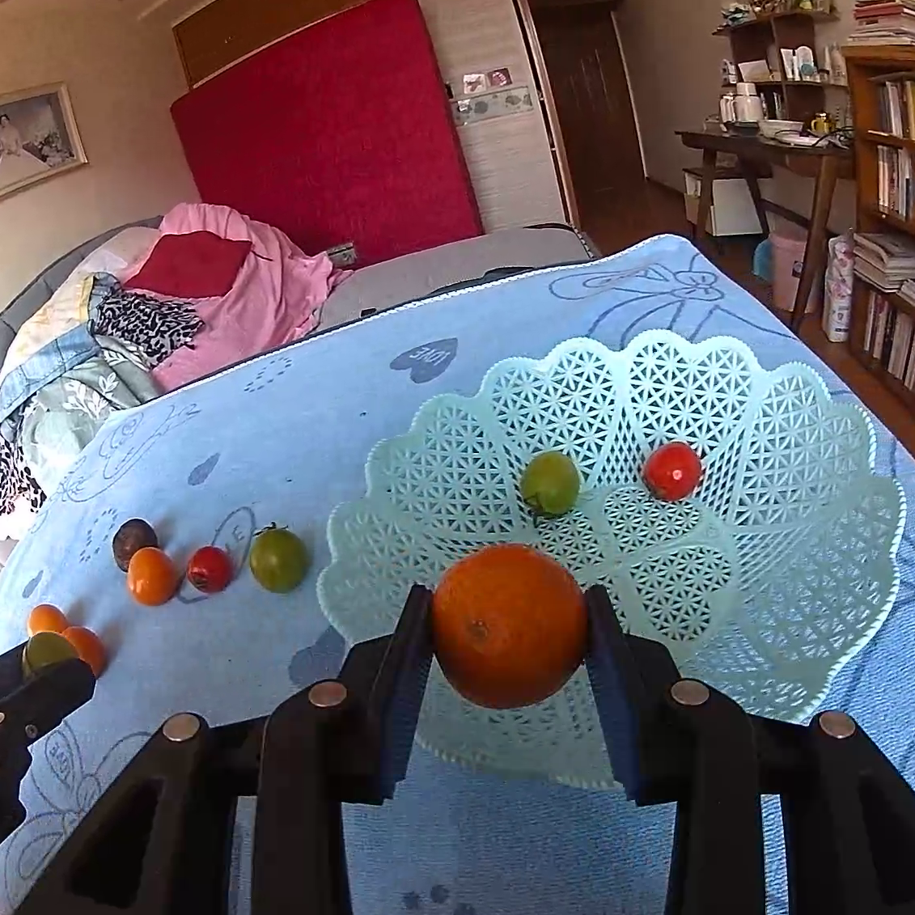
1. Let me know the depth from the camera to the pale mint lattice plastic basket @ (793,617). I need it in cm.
Approximately 14cm.
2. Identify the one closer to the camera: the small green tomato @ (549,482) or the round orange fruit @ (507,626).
The round orange fruit, by the look of it.
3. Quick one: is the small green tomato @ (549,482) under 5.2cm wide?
yes
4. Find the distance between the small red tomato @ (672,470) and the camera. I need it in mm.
I'd estimate 215mm.
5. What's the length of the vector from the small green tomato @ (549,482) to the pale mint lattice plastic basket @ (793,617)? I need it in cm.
Roughly 12cm.
